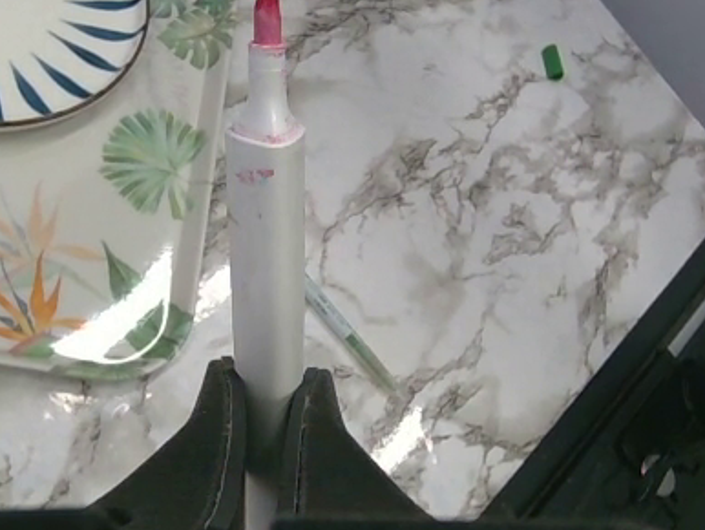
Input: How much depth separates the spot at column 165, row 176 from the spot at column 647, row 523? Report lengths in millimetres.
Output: 68 millimetres
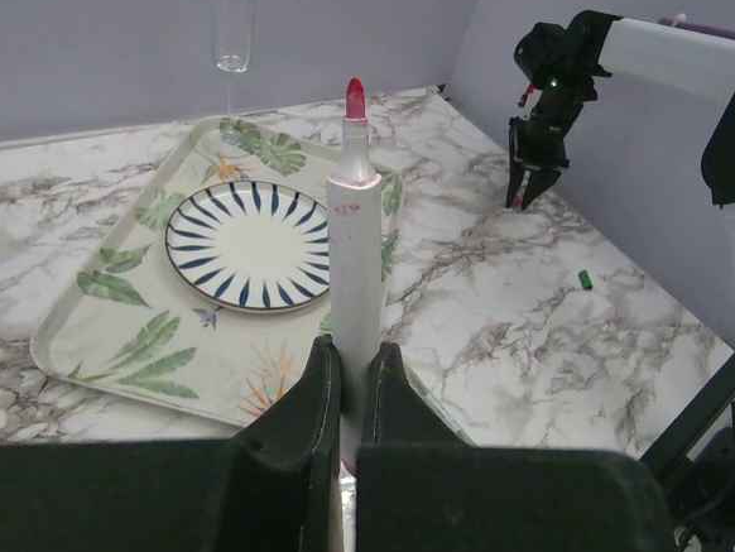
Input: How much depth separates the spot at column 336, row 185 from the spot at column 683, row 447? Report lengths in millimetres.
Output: 450 millimetres
